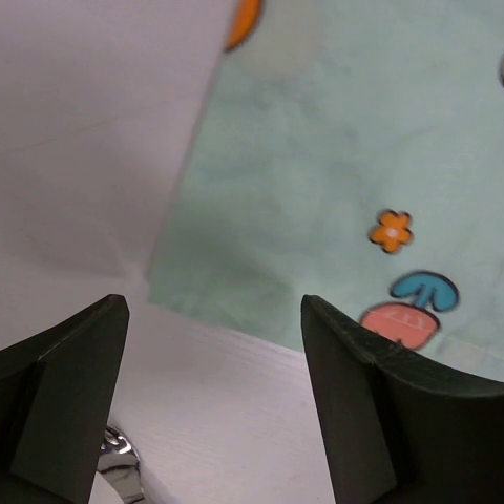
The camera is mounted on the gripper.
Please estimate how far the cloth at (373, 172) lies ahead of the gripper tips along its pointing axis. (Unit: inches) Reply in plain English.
I'd say 1.3 in.
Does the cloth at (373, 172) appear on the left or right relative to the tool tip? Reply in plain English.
Confirmed: right.
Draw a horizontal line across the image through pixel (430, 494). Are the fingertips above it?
Yes.
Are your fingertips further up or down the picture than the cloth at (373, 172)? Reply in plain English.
In the picture, the fingertips appear further down.
